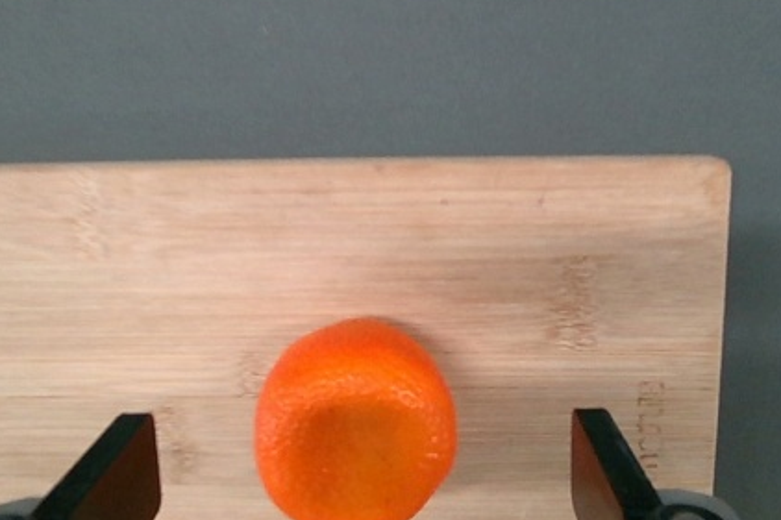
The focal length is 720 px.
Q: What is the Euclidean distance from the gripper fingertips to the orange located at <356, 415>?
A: roughly 6.4 cm
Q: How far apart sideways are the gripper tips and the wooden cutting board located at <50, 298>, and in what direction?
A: For the wooden cutting board located at <50, 298>: 13.1 cm left.
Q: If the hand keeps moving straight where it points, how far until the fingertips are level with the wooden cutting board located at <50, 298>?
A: 11.5 cm in the pointing direction.
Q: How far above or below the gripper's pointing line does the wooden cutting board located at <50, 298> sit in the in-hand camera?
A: Move 0.9 cm up.
